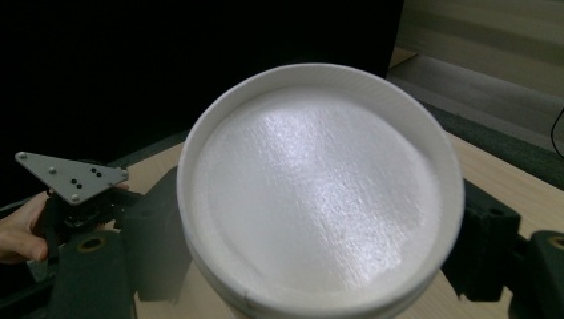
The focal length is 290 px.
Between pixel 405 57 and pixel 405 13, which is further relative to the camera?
pixel 405 57

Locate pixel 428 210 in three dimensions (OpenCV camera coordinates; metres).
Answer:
(0.036, 0.012, 0.069)

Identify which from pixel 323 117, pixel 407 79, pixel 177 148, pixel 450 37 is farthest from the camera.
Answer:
pixel 407 79

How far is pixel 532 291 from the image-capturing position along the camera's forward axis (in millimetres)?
61

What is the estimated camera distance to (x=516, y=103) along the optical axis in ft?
5.377

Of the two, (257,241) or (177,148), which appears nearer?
(257,241)

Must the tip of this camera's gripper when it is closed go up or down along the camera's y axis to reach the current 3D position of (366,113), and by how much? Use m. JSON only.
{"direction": "up", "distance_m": 0.020}

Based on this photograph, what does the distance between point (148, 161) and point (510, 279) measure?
58.1 cm

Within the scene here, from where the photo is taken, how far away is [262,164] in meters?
0.078

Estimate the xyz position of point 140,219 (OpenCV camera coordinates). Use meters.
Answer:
(-0.032, 0.014, 0.065)

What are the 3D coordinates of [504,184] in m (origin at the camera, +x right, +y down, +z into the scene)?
(0.332, 0.037, 0.426)

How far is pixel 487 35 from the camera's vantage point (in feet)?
4.654

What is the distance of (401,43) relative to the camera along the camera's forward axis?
1764 millimetres

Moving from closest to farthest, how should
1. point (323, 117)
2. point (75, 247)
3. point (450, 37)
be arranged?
point (75, 247)
point (323, 117)
point (450, 37)

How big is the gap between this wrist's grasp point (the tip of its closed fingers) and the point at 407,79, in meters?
2.168

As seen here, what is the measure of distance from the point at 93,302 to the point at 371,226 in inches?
2.26

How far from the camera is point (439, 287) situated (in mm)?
332

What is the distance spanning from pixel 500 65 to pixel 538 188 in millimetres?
1383

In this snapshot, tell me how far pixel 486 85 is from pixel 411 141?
84.92 inches

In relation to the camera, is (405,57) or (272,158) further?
(405,57)

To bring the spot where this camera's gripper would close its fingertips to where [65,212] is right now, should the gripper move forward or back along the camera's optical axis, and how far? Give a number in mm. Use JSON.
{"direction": "forward", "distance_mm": 176}

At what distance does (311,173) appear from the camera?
7.7 centimetres

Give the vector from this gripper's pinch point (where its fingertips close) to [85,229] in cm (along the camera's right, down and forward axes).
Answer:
(-21.4, 6.7, 18.8)

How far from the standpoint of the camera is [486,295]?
0.071m

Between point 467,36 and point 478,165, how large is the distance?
1.377 metres

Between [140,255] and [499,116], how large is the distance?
6.595 ft

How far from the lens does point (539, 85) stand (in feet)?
4.579
